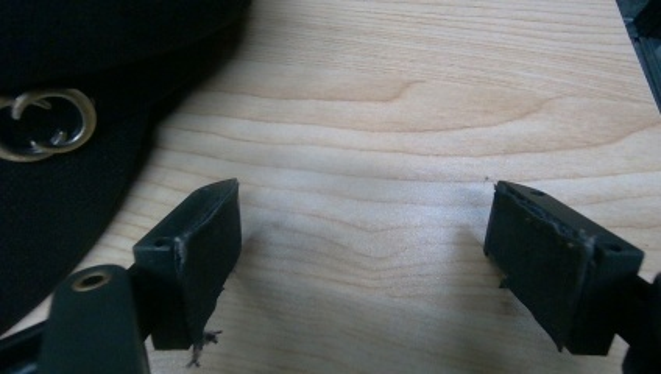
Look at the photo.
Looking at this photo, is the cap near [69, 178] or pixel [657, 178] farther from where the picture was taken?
pixel [657, 178]
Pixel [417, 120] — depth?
about 0.13m
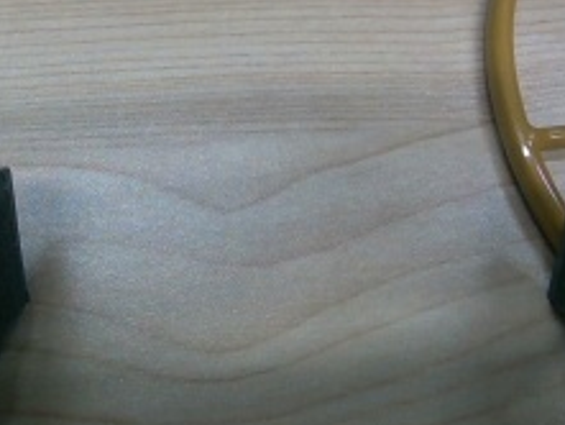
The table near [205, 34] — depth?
about 0.15m
